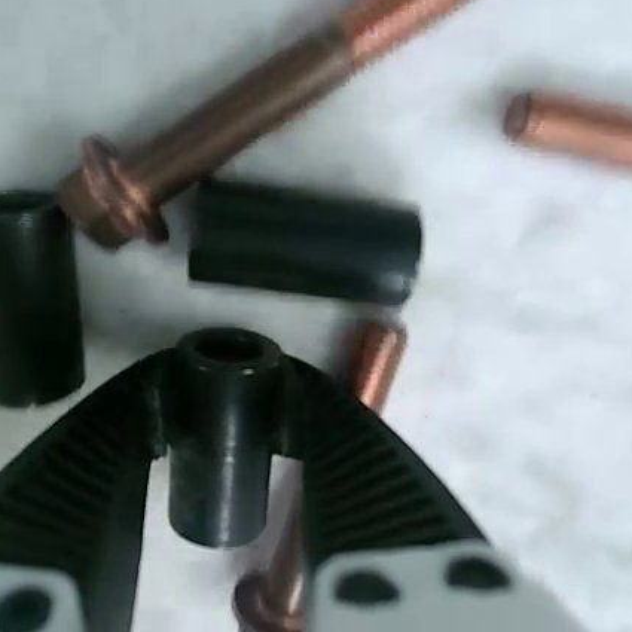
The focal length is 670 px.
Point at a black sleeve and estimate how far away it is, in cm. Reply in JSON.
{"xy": [223, 439], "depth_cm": 11.2}
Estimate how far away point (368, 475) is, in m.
0.10
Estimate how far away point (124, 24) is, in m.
0.12
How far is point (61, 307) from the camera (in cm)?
11.7
